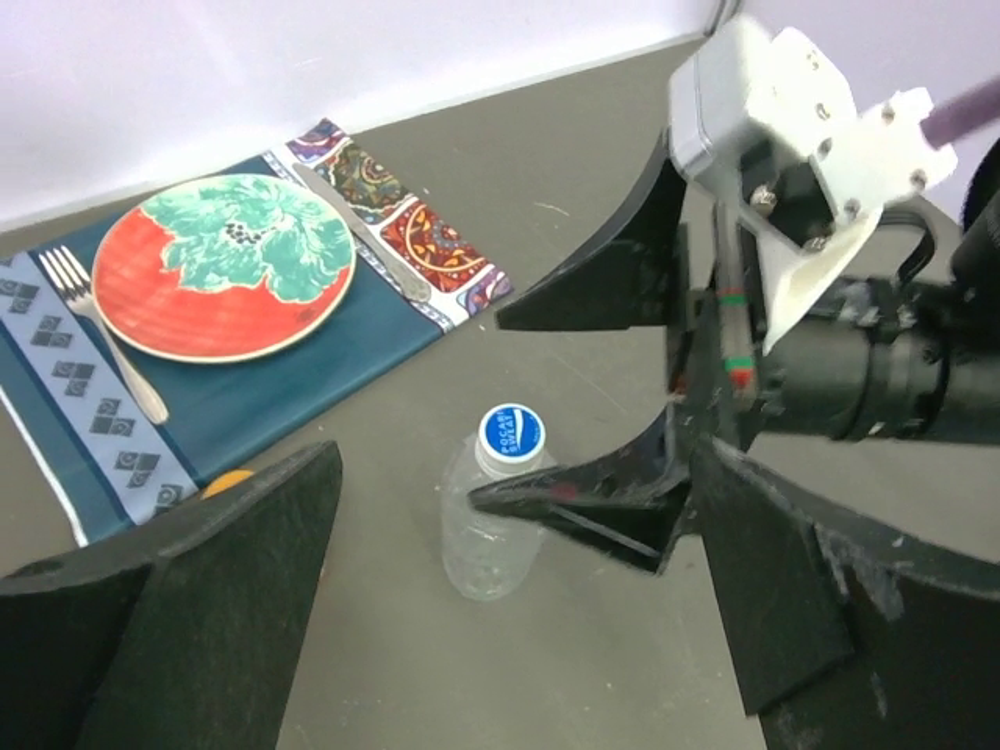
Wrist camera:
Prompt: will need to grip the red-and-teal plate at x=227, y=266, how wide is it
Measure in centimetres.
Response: 21.7 centimetres.

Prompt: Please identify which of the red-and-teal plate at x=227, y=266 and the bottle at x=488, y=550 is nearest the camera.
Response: The bottle.

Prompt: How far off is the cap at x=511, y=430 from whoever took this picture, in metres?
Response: 0.271 metres.

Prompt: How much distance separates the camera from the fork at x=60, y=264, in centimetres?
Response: 53.8 centimetres.

